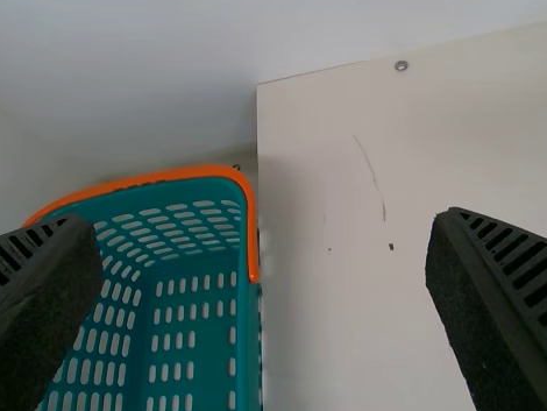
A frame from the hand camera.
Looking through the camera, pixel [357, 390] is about 39 centimetres away.
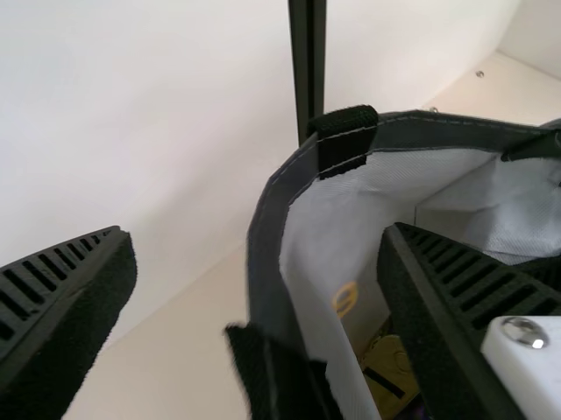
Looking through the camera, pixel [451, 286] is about 8 centimetres away.
